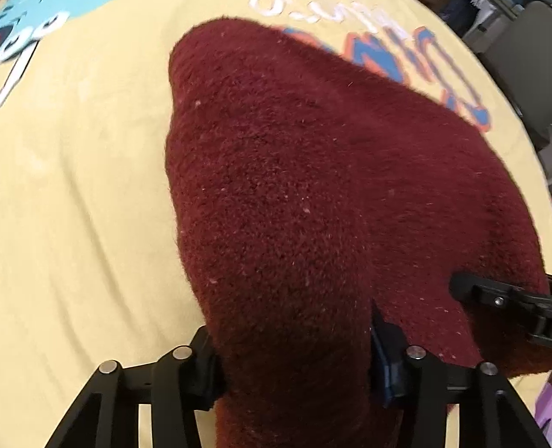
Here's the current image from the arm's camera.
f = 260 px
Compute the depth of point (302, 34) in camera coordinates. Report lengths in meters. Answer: Estimated at 0.231 meters.
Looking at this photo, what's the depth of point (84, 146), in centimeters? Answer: 15.3 centimeters from the camera.
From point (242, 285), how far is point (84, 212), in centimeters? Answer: Around 14.0 centimeters.
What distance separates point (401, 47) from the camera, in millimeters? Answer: Looks like 282 millimeters.
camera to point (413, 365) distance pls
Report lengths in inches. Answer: The depth is 2.6 inches.
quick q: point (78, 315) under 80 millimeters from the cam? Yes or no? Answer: no
